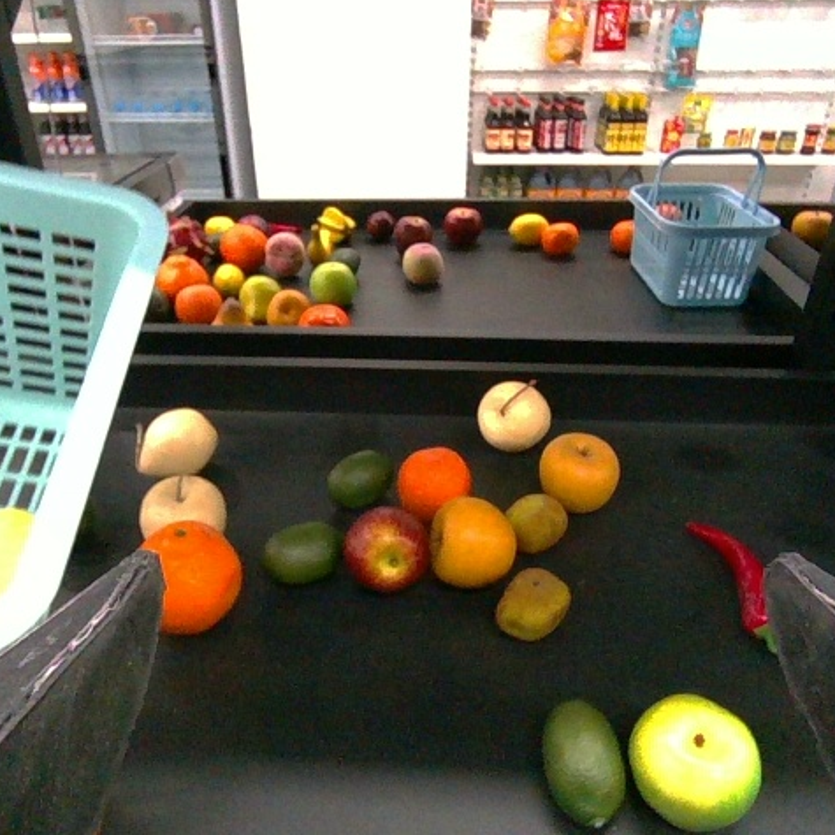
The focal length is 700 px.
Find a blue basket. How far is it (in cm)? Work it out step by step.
Pixel: (695, 255)
Edges: (635, 228), (779, 228)
Size in the image = 779 − 635 = 144 px
Real size ≈ 27.3 cm
Depth = focal length × real size ÷ size in the image = 700 × 27.3 ÷ 144 = 132.7 cm
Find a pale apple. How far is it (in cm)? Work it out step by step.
Pixel: (515, 417)
Edges: (477, 416), (551, 416)
Size in the image = 551 − 477 = 74 px
Real size ≈ 9.1 cm
Depth = focal length × real size ÷ size in the image = 700 × 9.1 ÷ 74 = 86.1 cm
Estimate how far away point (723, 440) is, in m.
0.890
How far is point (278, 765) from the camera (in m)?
0.523
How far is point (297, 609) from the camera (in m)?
0.653
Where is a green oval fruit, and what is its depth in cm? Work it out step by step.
Pixel: (582, 755)
Edges: (544, 763), (623, 763)
Size in the image = 623 − 544 = 79 px
Real size ≈ 5.4 cm
Depth = focal length × real size ÷ size in the image = 700 × 5.4 ÷ 79 = 47.8 cm
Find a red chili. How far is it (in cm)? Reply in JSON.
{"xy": [735, 552], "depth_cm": 68.9}
